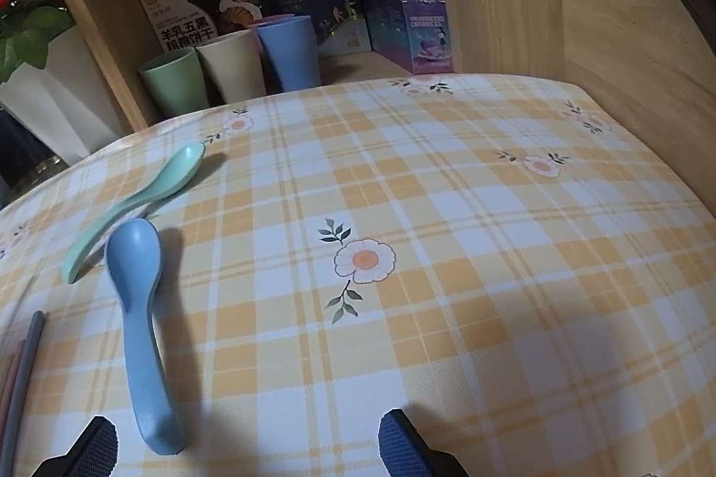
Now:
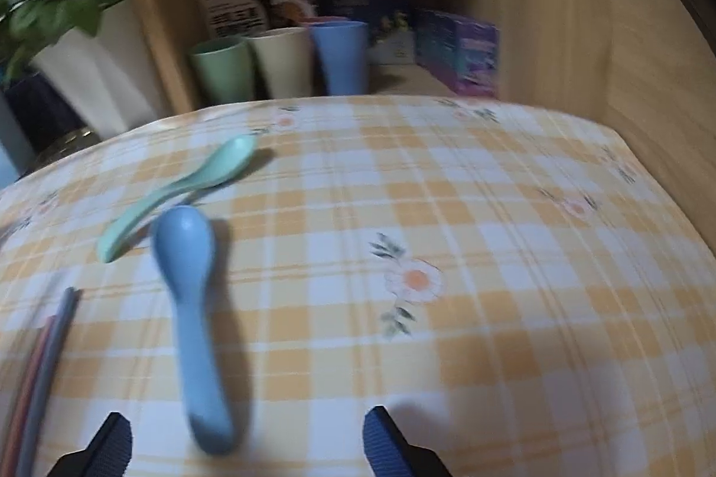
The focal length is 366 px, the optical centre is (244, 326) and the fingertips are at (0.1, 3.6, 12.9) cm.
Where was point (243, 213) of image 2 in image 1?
[194, 219]
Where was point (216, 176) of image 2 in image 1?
[168, 186]
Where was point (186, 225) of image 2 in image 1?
[137, 238]
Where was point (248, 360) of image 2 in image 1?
[197, 361]
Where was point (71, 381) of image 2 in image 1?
[41, 400]
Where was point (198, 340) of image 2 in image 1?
[147, 347]
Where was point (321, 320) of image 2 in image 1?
[267, 313]
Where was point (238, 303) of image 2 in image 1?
[188, 307]
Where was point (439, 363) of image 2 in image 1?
[392, 341]
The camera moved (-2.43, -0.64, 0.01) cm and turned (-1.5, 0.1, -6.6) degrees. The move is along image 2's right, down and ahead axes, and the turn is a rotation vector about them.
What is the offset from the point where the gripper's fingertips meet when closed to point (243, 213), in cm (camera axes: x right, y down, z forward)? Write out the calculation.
In image 1: (194, 219)
Lens distortion: small
With the camera's turn undone = (194, 219) rotated by (1.5, -0.1, 6.6) degrees = (206, 203)
Parallax in x = 206 - 243 = -37 px
Pixels from centre = 206 - 244 = -38 px
Depth = (focal length * move right - pixels from centre * move ahead) / parallax = (366 * (-2.43) - (-38) * 0.01) / (-37) = (-889.38 - (-0.38)) / (-37) = -889 / (-37) = 24.0 cm
Right of the camera ~ -0.1 cm
Down from the camera ~ -7.6 cm
Offset = (right, down, depth) - fingertips = (-0.1, -7.6, 24.0) - (0.1, 3.6, 12.9) = (-0.2, -11.2, 11.1) cm
Between the fingers? no
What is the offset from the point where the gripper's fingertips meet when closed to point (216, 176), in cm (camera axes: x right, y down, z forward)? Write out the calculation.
In image 1: (168, 186)
Lens distortion: too large to triangulate
Depth ~ 25.5 cm
Right of the camera ~ -2.1 cm
Down from the camera ~ -11.1 cm
Offset = (right, down, depth) - fingertips = (-2.1, -11.1, 25.5) - (0.1, 3.6, 12.9) = (-2.2, -14.7, 12.6) cm
Between the fingers? no
